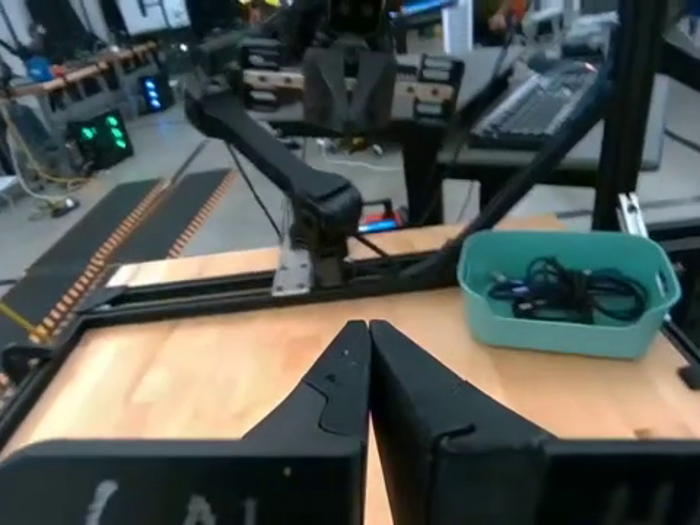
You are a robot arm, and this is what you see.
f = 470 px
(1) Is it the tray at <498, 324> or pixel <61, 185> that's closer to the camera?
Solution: the tray at <498, 324>
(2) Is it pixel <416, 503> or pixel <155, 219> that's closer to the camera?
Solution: pixel <416, 503>
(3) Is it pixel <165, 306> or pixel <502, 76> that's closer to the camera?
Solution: pixel <165, 306>
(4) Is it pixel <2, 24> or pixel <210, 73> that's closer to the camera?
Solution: pixel <210, 73>
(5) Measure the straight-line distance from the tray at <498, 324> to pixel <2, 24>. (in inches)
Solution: 223.7 inches
